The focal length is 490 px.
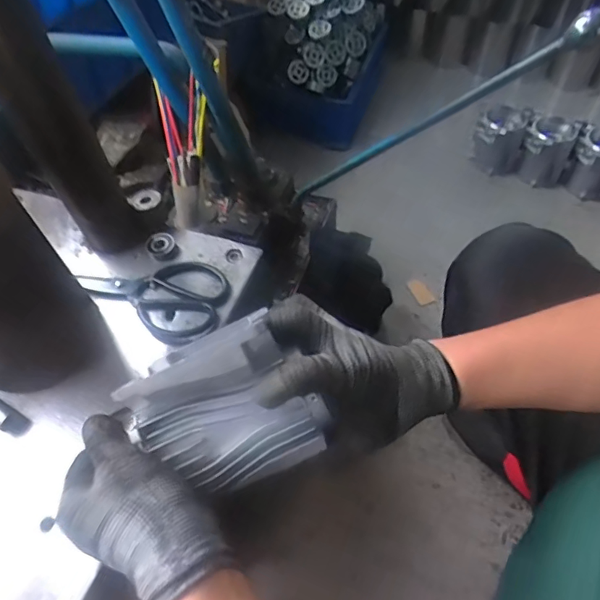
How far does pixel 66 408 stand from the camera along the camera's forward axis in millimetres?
473

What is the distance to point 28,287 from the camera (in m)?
0.437

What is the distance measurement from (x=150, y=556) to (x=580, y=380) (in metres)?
0.338

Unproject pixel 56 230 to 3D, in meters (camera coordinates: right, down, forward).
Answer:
(-0.299, -0.085, 0.598)

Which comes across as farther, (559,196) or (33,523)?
(559,196)

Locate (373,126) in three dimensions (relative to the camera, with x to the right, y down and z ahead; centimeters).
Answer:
(20.6, -48.5, 137.2)

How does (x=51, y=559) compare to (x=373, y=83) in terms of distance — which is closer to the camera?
(x=51, y=559)

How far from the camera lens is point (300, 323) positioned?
1.166 feet

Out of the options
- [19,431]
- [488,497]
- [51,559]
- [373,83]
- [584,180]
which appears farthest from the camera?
[373,83]

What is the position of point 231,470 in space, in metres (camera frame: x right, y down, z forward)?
(-0.050, 0.123, 0.346)

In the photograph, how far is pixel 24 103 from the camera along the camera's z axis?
16.91 inches

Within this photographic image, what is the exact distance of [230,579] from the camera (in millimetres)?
297

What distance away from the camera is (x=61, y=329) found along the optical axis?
0.482 metres

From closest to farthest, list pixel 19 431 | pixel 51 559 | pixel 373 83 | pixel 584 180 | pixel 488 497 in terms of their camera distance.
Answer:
pixel 51 559 < pixel 19 431 < pixel 488 497 < pixel 584 180 < pixel 373 83

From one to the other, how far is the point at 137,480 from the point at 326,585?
1.774 feet

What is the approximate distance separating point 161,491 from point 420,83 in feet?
4.256

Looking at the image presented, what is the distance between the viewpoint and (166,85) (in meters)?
0.586

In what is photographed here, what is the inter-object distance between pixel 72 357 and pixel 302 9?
0.910 m

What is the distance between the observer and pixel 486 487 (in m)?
0.788

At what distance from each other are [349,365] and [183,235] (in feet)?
1.031

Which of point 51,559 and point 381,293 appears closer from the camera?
point 51,559

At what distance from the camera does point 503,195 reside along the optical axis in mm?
1118
